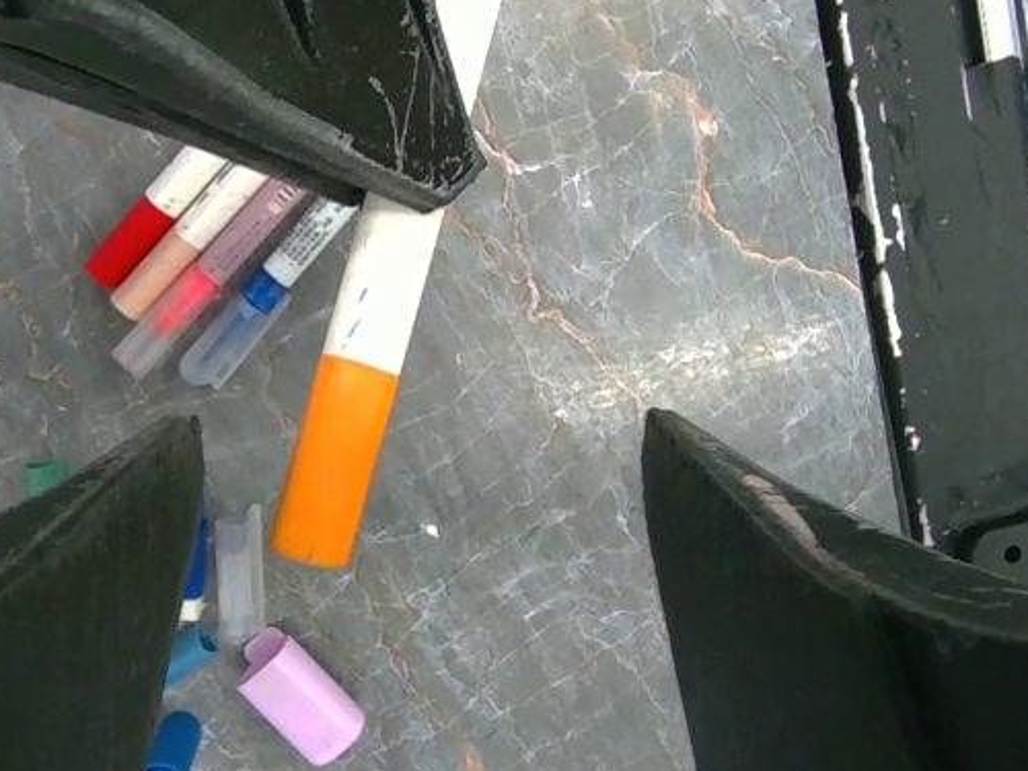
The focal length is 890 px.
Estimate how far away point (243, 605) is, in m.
0.288
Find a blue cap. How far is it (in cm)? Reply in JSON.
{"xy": [177, 730], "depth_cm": 28.9}
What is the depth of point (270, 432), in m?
0.291
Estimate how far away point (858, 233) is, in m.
0.299
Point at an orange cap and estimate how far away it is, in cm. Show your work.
Position in the image: (354, 391)
Edge pixels: (305, 562), (361, 365)
Size in the image = √((361 - 305)² + (562 - 365)²) = 205 px
Actual size ≈ 3.0 cm
Depth = focal length · actual size / size in the image = 890 · 3.0 / 205 = 13.0 cm
